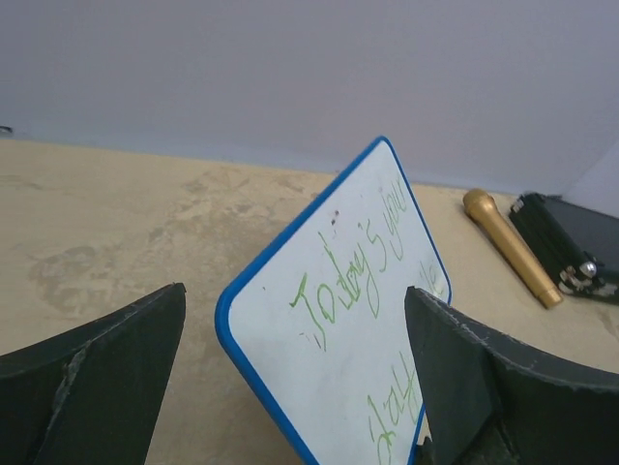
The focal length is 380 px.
### How far away from the viewer does the spot at pixel column 473, row 46 sit? A rough figure will do.
56 cm.

### Out of the spot at pixel column 432, row 389 and the spot at pixel column 484, row 45, which is closer in?
The spot at pixel column 432, row 389.

### What's the distance to the black case at column 566, row 243 from the camera position? A rough figure will do.
60 cm.

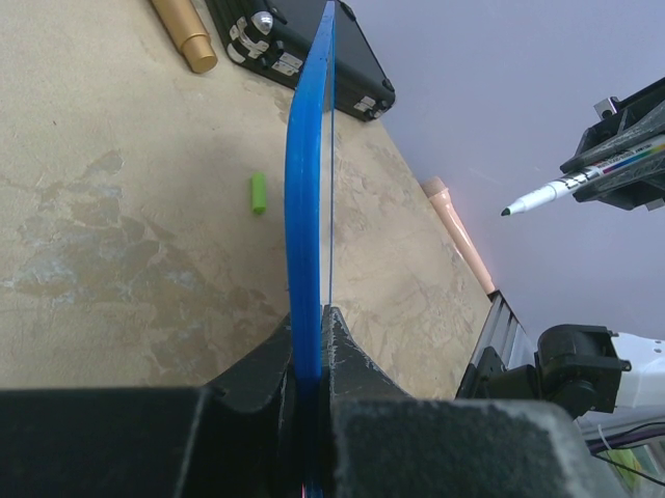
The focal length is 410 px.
### How far away from the viewer does the blue strip at column 308, row 208 sit? A rough figure will do.
8 cm.

### Out of the spot at pixel column 537, row 107 and the spot at pixel column 125, row 43, which is closer in?
The spot at pixel column 125, row 43.

### What's the distance to the spot at pixel column 626, row 127 from the camera position? A rough figure will do.
24 cm.

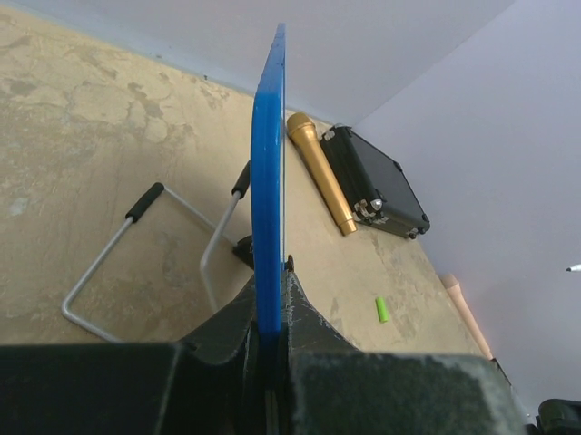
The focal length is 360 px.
### How far away from the viewer does the black case at column 377, row 180 sit? A rough figure will do.
69 cm.

### Out of the spot at pixel column 224, row 106 and the spot at pixel column 54, row 82, which is closer in?
The spot at pixel column 54, row 82.

### What's the distance to the spot at pixel column 484, row 103 from the camera position? A rough figure will do.
87 cm.

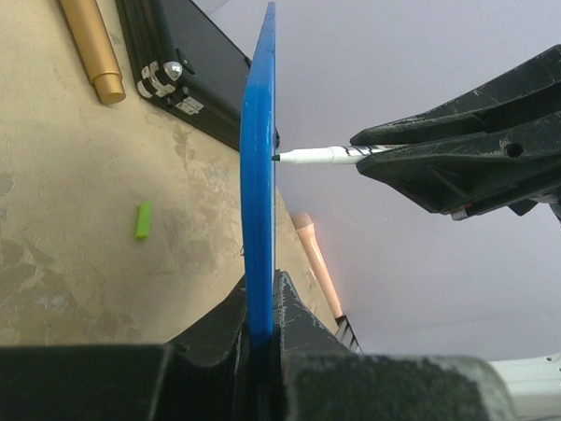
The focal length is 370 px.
### How far away from the viewer does the green cap at column 144, row 220 sit? A rough figure will do.
35 cm.

### Out of the marker at column 311, row 157 and the spot at pixel column 308, row 44, which is closer in?
The marker at column 311, row 157.

### What's the distance to the spot at pixel column 489, row 103 from the camera position? A rough figure will do.
20 cm.

